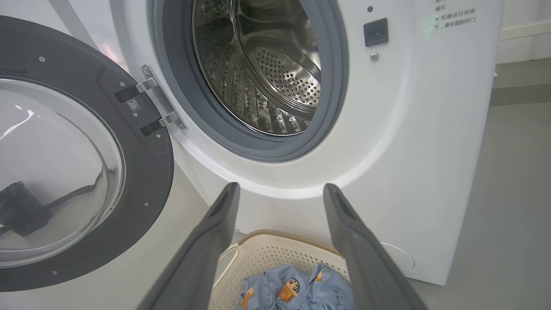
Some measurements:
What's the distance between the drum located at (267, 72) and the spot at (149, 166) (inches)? 18.1 in
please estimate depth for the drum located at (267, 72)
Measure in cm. 68.4 cm
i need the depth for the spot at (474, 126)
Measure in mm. 205 mm
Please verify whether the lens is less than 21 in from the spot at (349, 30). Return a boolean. True
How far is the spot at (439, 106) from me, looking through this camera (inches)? 8.2 in
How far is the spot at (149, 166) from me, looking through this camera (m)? 0.438 m
